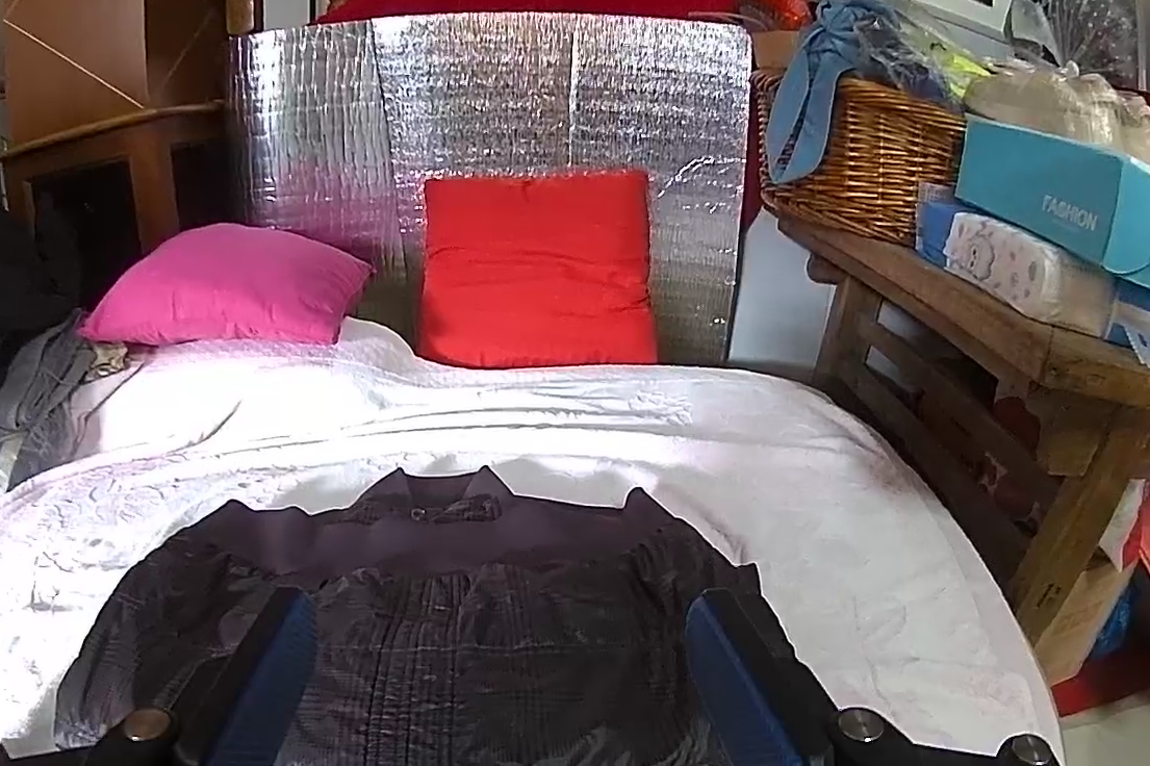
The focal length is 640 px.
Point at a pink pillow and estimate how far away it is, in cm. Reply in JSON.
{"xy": [225, 289], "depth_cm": 82.8}
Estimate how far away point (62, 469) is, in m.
0.742
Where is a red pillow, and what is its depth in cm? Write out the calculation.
Pixel: (537, 284)
Endpoints: (423, 273), (649, 266)
Size in pixels = sqrt((649 - 423)^2 + (273 - 266)^2) = 226 px
Real size ≈ 40.9 cm
Depth = focal length * real size / size in pixels = 640 * 40.9 / 226 = 115.8 cm
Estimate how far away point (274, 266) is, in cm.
87.6
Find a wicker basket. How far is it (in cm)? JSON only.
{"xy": [865, 159], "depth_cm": 71.7}
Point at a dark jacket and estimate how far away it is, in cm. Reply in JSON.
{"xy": [423, 659], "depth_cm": 40.2}
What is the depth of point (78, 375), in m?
0.819
